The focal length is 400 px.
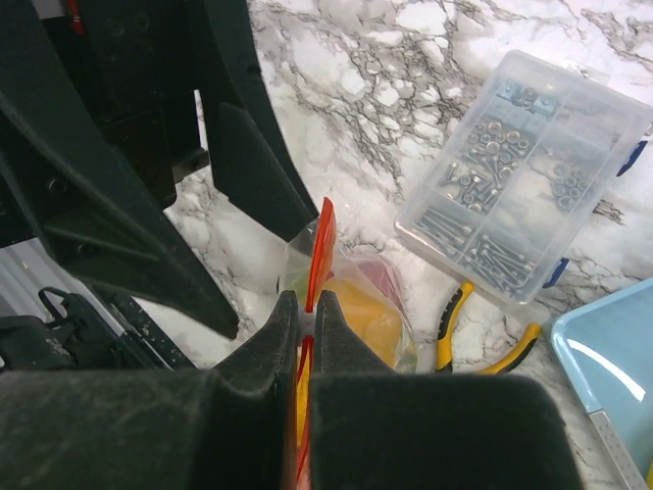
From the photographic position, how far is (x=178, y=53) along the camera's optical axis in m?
0.158

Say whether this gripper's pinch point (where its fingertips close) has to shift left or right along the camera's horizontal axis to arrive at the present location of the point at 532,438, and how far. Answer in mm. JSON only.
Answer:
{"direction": "right", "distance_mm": 22}

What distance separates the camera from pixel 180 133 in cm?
19.1

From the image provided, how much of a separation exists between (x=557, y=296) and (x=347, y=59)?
0.330m

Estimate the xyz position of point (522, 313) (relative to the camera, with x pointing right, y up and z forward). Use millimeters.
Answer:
(177, -61, 365)

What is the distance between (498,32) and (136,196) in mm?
429

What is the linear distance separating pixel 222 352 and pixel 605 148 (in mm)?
409

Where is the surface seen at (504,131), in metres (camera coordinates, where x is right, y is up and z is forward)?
(0.171, 0.113, 0.389)

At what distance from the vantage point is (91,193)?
0.121m

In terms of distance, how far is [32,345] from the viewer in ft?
1.134

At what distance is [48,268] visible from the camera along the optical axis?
0.502 m

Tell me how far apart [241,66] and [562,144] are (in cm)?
32.2

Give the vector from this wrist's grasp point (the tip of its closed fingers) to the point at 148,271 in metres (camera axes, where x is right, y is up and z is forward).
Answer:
(-0.062, 0.011, 0.000)

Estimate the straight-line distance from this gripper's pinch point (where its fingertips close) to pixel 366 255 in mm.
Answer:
262

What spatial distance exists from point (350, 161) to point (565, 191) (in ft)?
0.690

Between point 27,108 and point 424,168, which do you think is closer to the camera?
point 27,108

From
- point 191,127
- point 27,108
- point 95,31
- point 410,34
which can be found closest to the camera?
point 27,108

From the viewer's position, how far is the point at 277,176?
16.8 centimetres

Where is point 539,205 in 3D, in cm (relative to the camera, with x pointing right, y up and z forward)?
(19.7, 3.9, 37.4)

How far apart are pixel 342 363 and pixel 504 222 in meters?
0.340

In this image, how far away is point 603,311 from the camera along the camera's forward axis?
34.6 cm

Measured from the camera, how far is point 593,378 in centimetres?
33.9

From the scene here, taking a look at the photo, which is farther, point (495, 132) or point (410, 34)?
point (410, 34)

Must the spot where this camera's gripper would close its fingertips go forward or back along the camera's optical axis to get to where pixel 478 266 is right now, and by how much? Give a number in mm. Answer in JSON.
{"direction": "forward", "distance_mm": 214}

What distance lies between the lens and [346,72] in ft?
1.473

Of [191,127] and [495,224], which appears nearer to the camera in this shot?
[191,127]

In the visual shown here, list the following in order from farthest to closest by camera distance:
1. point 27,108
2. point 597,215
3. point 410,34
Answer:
point 410,34
point 597,215
point 27,108
